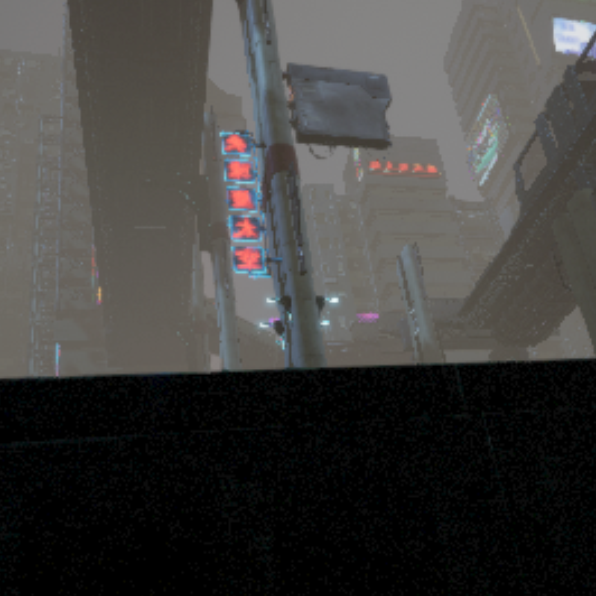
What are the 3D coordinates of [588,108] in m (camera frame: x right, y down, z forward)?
(10.92, -7.08, 26.14)

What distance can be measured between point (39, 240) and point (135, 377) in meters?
71.7

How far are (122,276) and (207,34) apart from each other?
19.7m

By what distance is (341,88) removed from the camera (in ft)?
86.6

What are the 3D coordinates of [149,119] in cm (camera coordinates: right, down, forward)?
(-722, -887, 3892)

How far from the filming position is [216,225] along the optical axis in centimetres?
3991

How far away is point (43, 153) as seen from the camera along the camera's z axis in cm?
7990

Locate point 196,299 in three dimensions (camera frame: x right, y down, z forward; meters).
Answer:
(-7.22, 0.26, 55.44)

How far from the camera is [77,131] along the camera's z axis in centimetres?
7363

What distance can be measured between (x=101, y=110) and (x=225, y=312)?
11531 mm

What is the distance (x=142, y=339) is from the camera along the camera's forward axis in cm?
5784

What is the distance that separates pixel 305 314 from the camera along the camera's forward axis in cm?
1937

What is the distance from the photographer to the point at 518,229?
100ft

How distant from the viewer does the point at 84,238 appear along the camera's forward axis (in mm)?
64390

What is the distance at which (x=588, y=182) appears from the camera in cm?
2509

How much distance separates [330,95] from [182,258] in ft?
84.2

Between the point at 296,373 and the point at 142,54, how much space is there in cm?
3466
